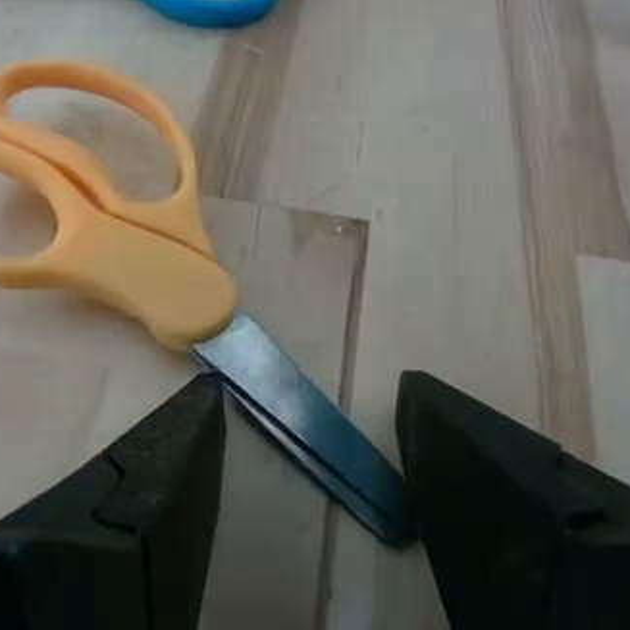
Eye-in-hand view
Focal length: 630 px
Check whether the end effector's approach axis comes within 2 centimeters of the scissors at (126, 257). no
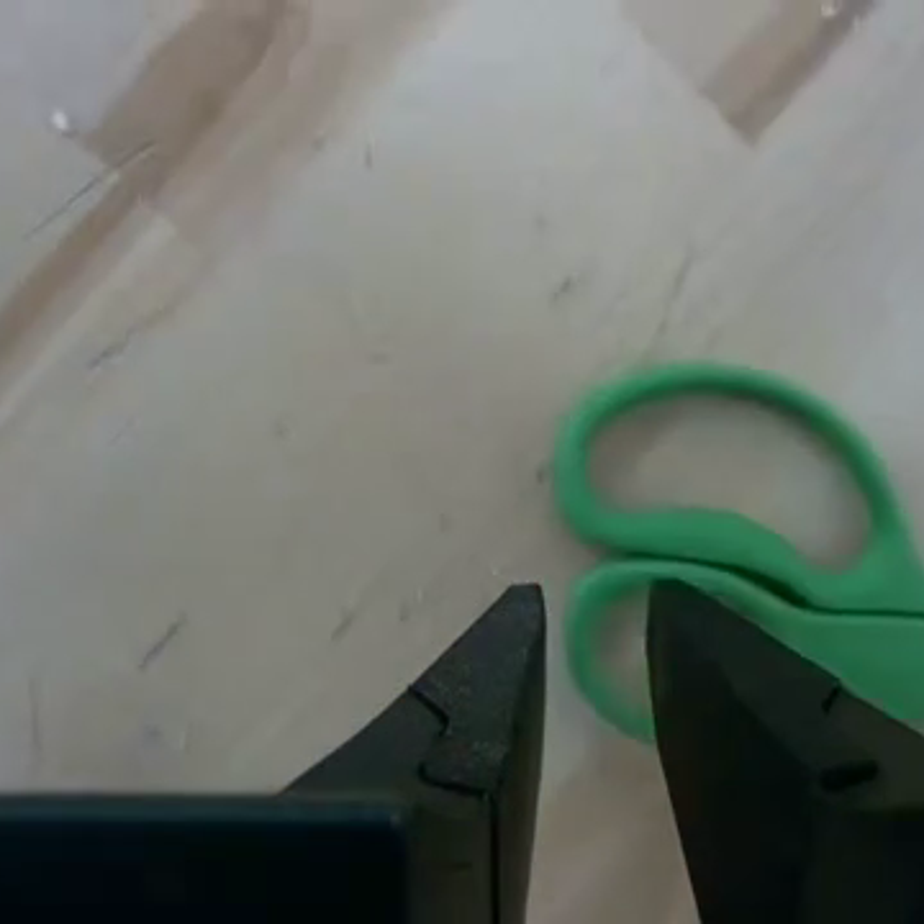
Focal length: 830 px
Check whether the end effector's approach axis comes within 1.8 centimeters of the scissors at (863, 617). no
